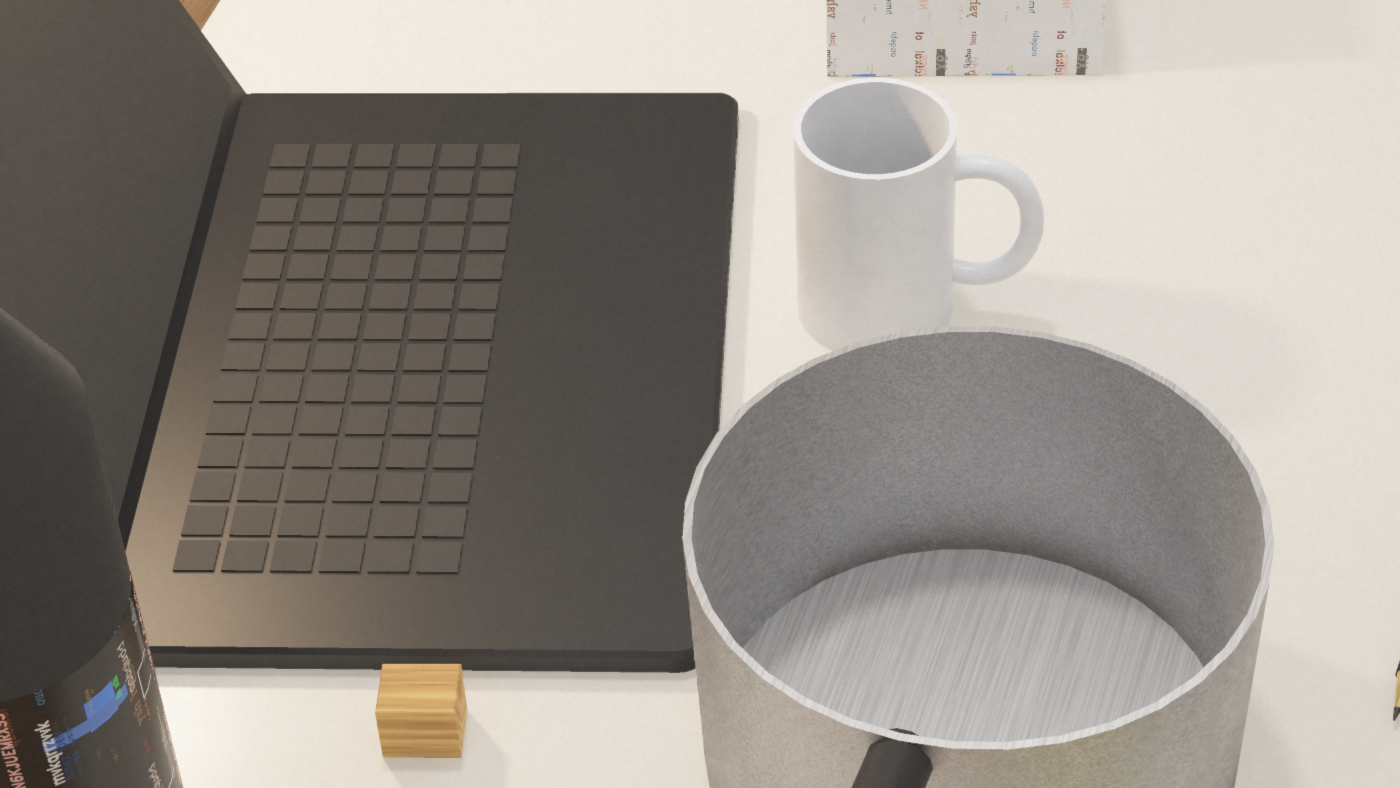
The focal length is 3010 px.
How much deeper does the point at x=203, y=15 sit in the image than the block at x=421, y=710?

5.7 feet

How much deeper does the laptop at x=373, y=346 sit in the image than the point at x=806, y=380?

0.5 feet

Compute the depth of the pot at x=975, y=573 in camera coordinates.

3.8 feet

